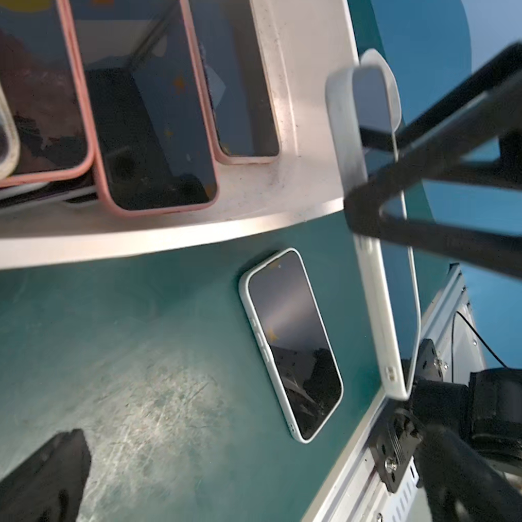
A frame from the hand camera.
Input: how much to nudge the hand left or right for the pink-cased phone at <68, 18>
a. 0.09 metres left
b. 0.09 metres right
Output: a. 0.09 metres left
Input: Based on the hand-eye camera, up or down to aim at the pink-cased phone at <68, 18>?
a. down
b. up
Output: b. up
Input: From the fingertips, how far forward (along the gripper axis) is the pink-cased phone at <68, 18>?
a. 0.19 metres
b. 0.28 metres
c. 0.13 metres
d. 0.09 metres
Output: c. 0.13 metres
